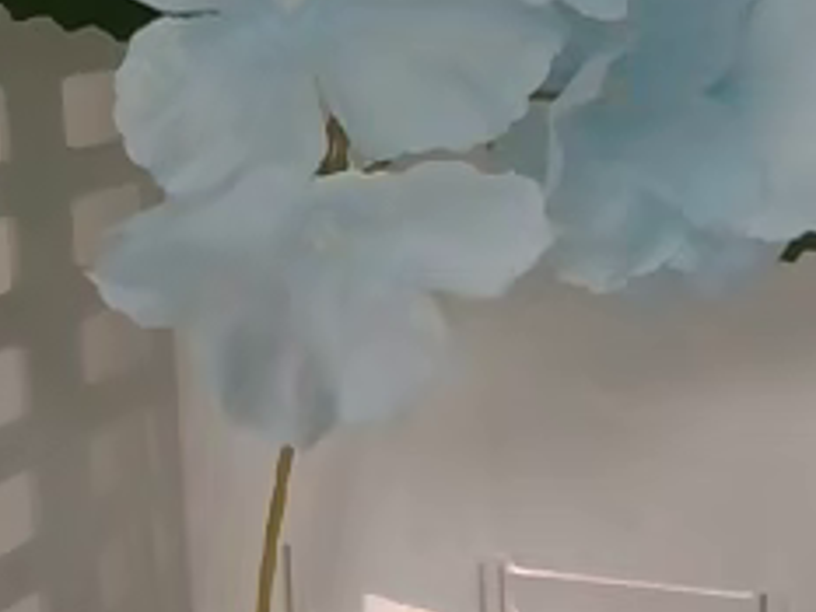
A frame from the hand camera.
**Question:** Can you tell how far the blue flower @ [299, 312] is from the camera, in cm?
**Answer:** Approx. 20 cm

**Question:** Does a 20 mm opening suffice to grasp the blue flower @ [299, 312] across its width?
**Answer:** No

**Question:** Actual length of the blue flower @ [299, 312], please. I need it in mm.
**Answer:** Approx. 53 mm

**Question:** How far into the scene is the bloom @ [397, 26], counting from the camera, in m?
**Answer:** Approx. 0.18 m

